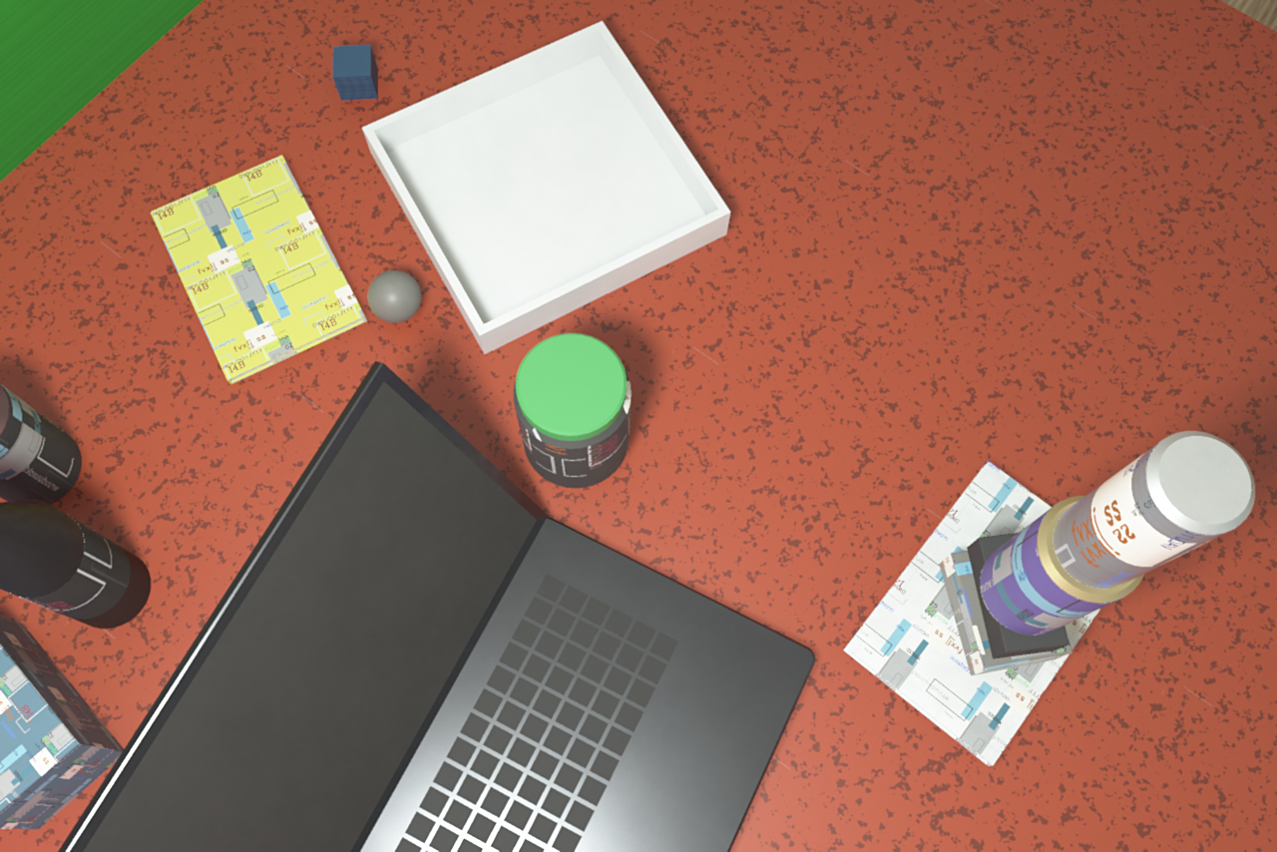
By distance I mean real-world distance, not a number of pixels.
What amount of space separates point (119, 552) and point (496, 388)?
0.994 ft

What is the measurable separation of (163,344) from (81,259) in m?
0.110

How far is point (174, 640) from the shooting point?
84.2 cm

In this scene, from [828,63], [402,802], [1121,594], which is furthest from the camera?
[828,63]

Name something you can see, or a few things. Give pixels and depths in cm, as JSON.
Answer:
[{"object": "tray", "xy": [546, 185], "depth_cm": 98.0}, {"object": "jar", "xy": [573, 410], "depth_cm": 78.2}]

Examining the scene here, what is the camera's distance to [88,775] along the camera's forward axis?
79.1 cm

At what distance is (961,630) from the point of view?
2.746 ft

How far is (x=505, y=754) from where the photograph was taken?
0.807 m

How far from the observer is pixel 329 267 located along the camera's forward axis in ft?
3.086

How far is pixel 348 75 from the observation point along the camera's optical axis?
0.979m

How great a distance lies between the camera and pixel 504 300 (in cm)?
94.1

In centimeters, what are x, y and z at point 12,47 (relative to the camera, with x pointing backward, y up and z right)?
(-114.3, 38.2, -63.2)

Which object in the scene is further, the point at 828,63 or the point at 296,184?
the point at 828,63

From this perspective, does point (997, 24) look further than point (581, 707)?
Yes

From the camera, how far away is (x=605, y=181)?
982mm

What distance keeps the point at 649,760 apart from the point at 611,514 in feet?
0.617

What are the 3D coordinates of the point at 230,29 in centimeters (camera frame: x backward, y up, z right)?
(-103.3, 36.2, -37.2)

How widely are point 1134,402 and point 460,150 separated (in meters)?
0.607
